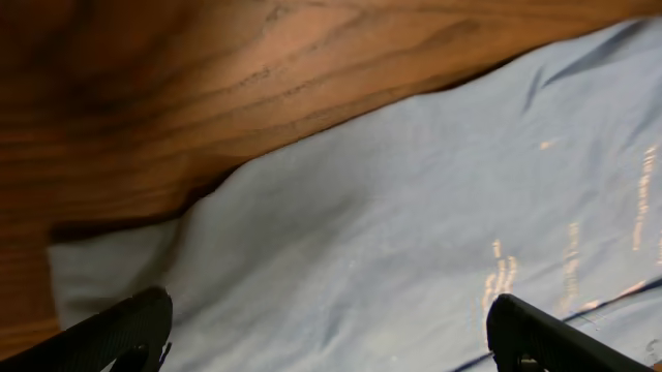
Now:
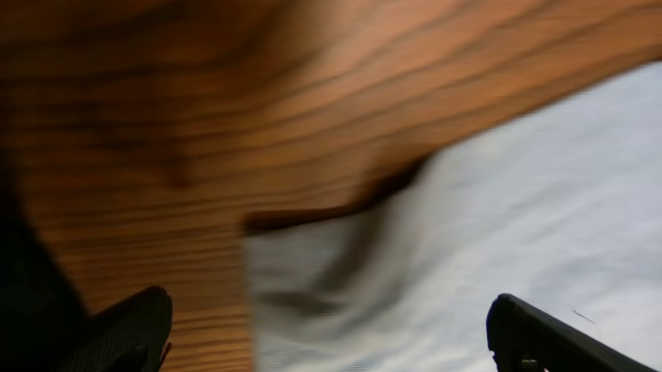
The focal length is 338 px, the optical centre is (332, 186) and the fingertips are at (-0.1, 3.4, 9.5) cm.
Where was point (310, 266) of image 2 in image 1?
[125, 272]
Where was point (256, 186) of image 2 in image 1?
[60, 196]
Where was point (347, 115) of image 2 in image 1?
[153, 130]
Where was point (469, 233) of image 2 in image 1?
[287, 235]
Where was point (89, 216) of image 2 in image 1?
out of view
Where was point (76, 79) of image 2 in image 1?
out of view
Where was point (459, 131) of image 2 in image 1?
[264, 146]
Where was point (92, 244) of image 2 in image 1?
out of view
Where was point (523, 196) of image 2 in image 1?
[329, 202]
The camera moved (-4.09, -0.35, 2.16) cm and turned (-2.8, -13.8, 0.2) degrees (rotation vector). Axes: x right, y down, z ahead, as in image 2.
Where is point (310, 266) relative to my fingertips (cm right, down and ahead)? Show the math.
Match in image 1: (125, 272)
Lens distortion: small
Corrected for the turn = (125, 272) rotated by (2.8, 13.8, -0.2) degrees = (226, 247)
Shift in x = 226 - 310 = -84 px
Pixels from centre = 226 - 332 = -106 px
Depth = (focal length · move right - pixels from centre · move ahead) / shift = (338 · (-4.09) - (-106) · 2.16) / (-84) = (-1382.42 - (-228.96)) / (-84) = -1153.46 / (-84) = 13.7 cm
Right of the camera = (x - centre x) · depth / focal length = (310 - 332) · 13.7 / 338 = -0.9 cm
Down from the camera = (y - centre y) · depth / focal length = (266 - 186) · 13.7 / 338 = 3.2 cm
From the fingertips = (right, down, depth) - fingertips = (-0.9, 3.2, 13.7) - (-0.1, 3.4, 9.5) = (-0.8, -0.2, 4.2) cm
Between the fingers? no
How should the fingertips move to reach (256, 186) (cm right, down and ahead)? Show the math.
Match in image 1: (60, 196)
Lens distortion: small
Corrected for the turn = (60, 196) rotated by (2.8, 13.8, -0.2) degrees = (174, 180)
Shift in x = 174 - 256 = -82 px
Pixels from centre = 174 - 332 = -158 px
Depth = (focal length · move right - pixels from centre · move ahead) / shift = (338 · (-4.09) - (-158) · 2.16) / (-82) = (-1382.42 - (-341.28)) / (-82) = -1041.14 / (-82) = 12.7 cm
Right of the camera = (x - centre x) · depth / focal length = (256 - 332) · 12.7 / 338 = -2.9 cm
Down from the camera = (y - centre y) · depth / focal length = (186 - 186) · 12.7 / 338 = 0.0 cm
From the fingertips = (right, down, depth) - fingertips = (-2.9, 0.0, 12.7) - (-0.1, 3.4, 9.5) = (-2.8, -3.4, 3.2) cm
Between the fingers? no
